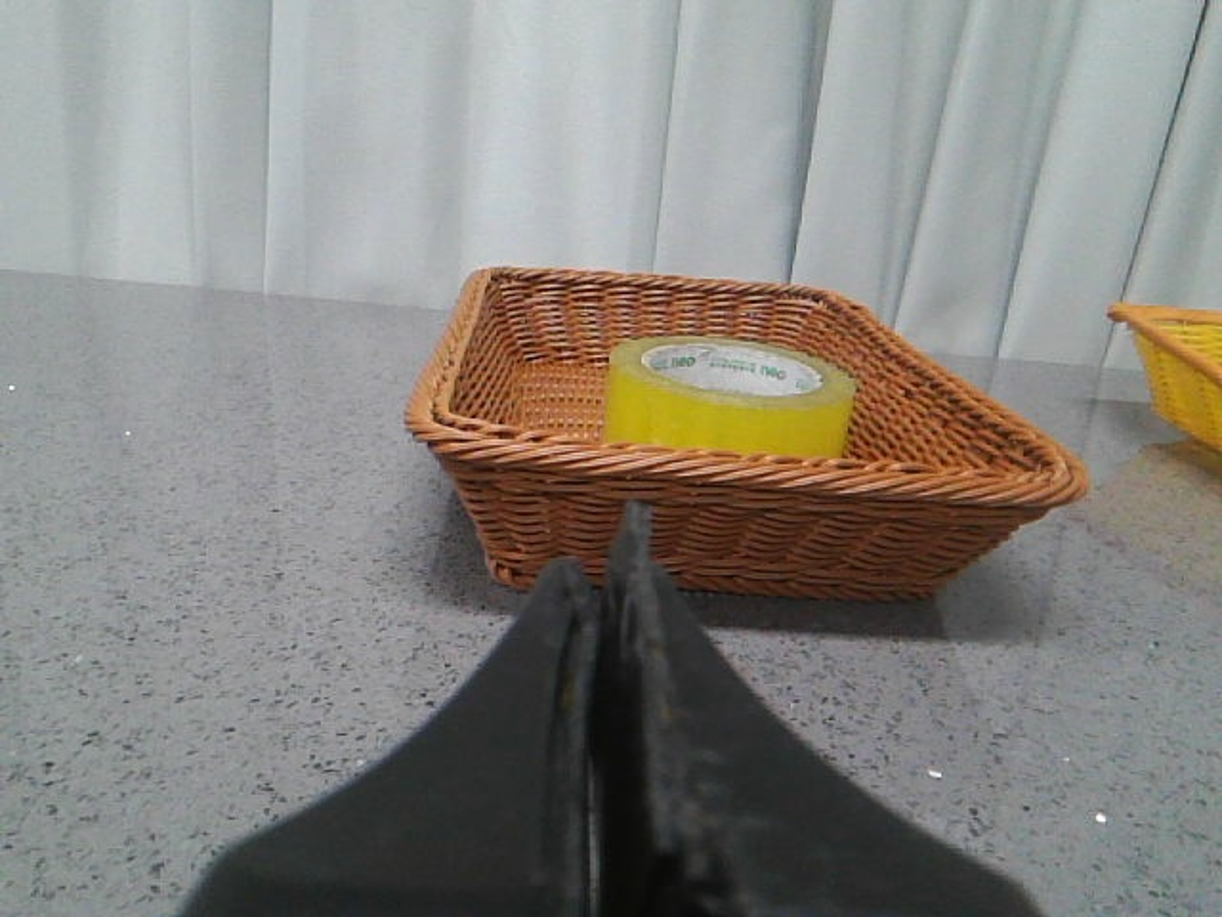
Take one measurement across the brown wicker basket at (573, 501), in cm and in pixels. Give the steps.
Physical span ≈ 23.9 cm
Edge pixels: (405, 423), (1063, 448)
Span in the image = √((1063 − 405)² + (448 − 423)²) = 658 px
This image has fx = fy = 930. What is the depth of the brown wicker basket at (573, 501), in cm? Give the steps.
Depth = focal length × physical span / span in the image = 930 × 23.9 / 658 = 33.8 cm
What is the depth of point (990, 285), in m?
0.803
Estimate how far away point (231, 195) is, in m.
0.748
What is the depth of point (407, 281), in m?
0.780
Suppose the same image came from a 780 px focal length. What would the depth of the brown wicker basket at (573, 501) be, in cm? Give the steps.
Depth = focal length × physical span / span in the image = 780 × 23.9 / 658 = 28.3 cm
